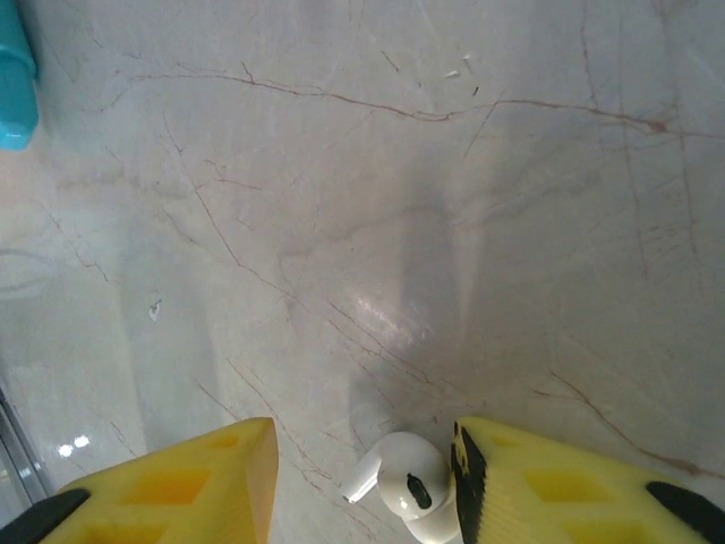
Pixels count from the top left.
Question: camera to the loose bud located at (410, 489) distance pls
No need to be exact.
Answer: That's 9 cm.

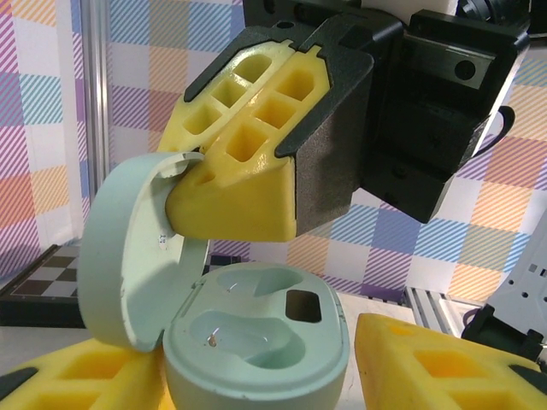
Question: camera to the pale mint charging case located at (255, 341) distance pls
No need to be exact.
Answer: That's 7 cm.

